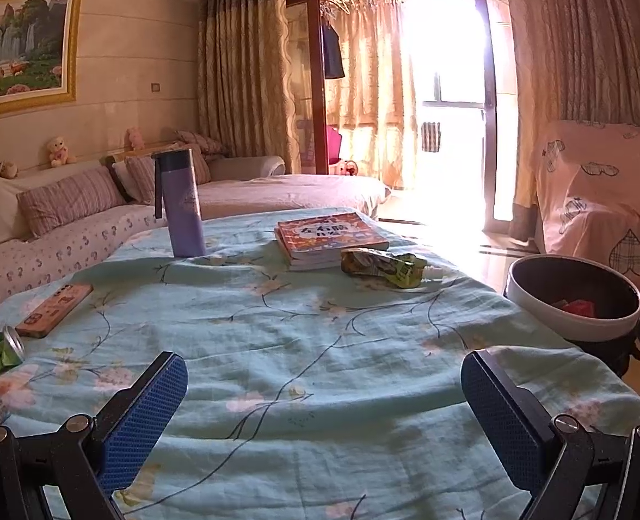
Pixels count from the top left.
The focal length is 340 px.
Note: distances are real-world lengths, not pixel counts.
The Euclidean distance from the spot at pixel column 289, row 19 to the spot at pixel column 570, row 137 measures 2.43 meters.
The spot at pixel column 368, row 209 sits 1.99 meters from the camera.
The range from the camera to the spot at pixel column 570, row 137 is 1.39 meters.
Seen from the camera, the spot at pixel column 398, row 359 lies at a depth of 0.30 meters.
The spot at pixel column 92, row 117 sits 1.92 meters from the camera.
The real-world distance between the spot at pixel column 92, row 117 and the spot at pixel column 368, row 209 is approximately 2.14 meters.
